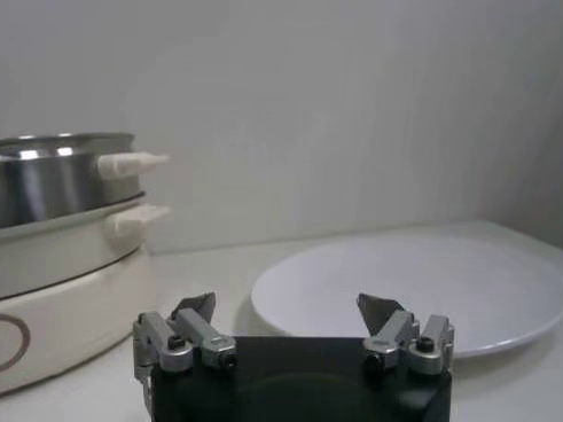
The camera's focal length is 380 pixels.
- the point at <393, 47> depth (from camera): 64 centimetres
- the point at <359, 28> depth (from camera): 63 centimetres
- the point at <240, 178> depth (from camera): 68 centimetres
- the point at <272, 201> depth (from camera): 69 centimetres
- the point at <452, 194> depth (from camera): 70 centimetres
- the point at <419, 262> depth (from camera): 50 centimetres
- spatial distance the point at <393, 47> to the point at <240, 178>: 34 centimetres
